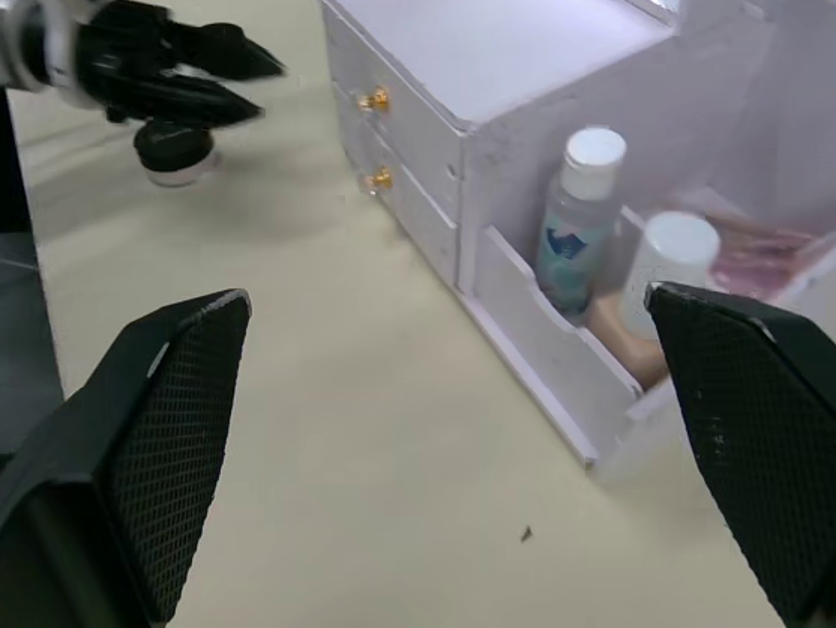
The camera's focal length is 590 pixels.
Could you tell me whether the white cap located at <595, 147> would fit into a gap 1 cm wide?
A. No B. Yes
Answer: A
